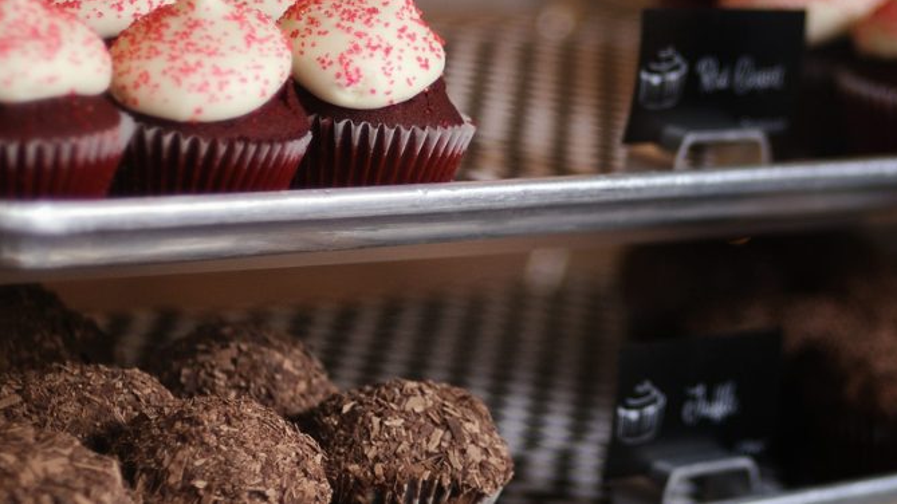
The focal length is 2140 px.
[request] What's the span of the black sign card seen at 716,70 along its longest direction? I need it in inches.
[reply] 2.7 in
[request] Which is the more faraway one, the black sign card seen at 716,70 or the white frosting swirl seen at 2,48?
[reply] The black sign card
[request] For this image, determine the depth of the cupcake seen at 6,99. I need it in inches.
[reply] 26.0 in
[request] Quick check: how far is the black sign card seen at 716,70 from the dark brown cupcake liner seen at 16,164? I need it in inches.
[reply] 12.0 in
